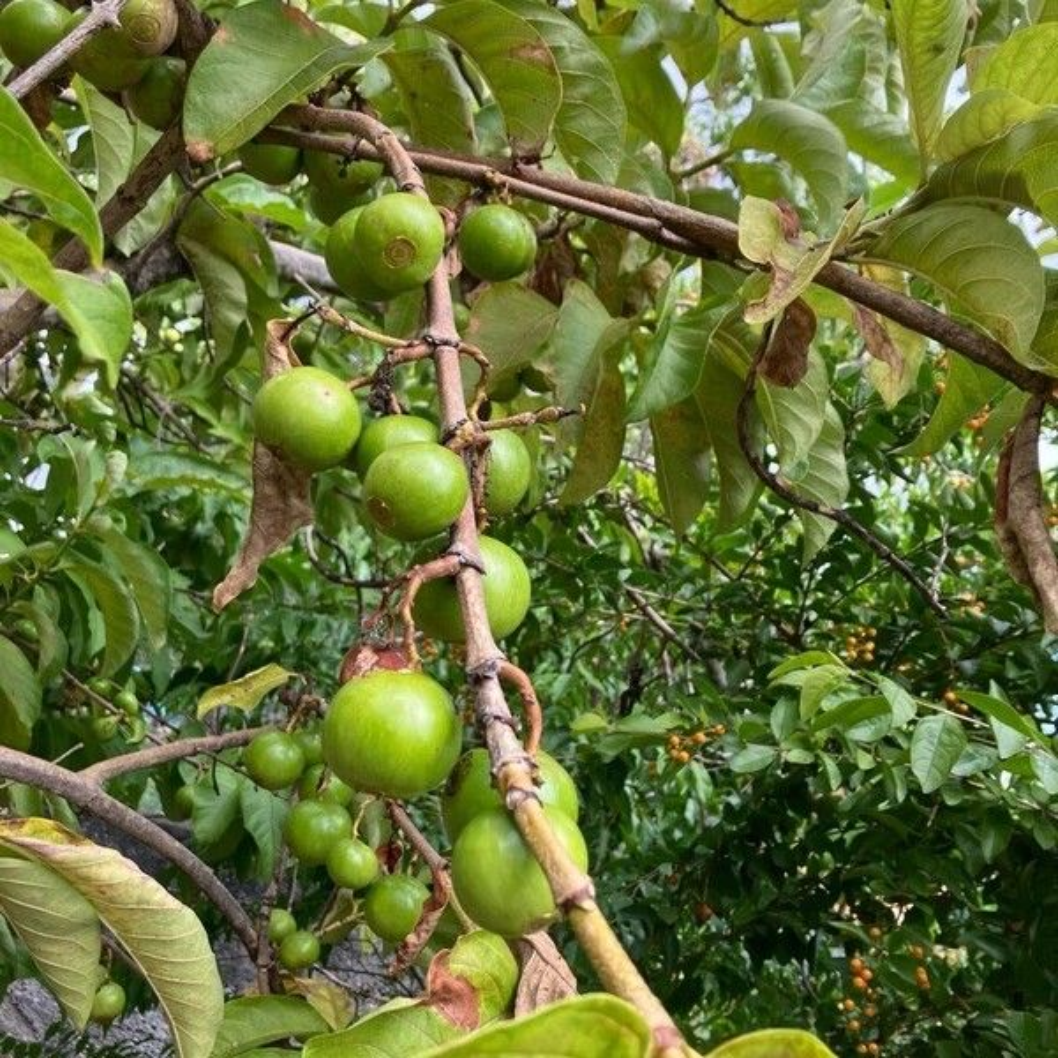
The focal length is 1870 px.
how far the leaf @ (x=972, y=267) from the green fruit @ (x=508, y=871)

about 30.1 cm

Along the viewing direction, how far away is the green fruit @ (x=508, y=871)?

about 47.0 cm

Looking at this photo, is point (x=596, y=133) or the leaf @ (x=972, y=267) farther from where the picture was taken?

point (x=596, y=133)

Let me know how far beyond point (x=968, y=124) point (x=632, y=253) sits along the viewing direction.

about 30.7 cm

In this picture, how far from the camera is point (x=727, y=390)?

about 85.0 cm

